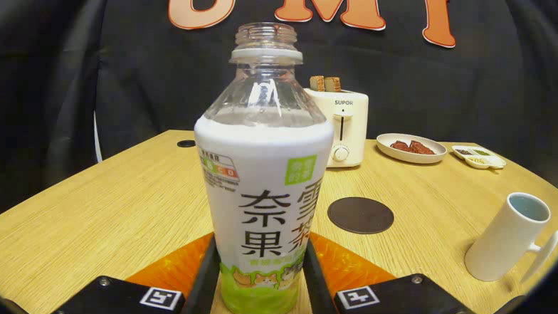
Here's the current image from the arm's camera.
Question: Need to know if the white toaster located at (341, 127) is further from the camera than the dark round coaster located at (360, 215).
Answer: Yes

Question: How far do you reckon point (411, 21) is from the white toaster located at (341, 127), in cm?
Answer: 58.8 cm

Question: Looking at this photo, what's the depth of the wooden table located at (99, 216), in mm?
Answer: 234 mm

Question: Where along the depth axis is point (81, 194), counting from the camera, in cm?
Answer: 27.3 cm

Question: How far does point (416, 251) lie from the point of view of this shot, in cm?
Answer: 20.0 cm

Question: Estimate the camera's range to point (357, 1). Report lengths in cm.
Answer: 54.5 cm

